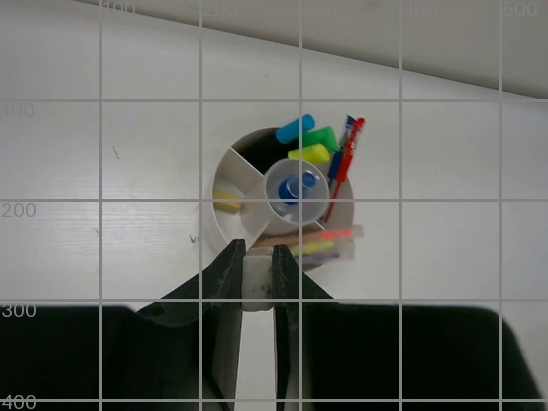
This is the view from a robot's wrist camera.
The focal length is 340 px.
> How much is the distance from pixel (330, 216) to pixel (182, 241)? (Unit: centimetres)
~16.6 centimetres
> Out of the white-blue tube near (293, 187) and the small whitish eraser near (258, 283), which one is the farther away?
The white-blue tube
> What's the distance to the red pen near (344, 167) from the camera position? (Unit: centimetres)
~33.6 centimetres
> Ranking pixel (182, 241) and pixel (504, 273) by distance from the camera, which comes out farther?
Pixel (504, 273)
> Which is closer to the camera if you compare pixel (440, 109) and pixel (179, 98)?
Pixel (179, 98)
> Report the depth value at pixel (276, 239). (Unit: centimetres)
~32.0 centimetres
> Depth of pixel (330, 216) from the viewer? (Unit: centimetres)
~34.1 centimetres
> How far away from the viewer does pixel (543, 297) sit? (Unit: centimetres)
~52.6 centimetres
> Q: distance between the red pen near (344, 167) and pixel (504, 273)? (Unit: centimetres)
~36.6 centimetres
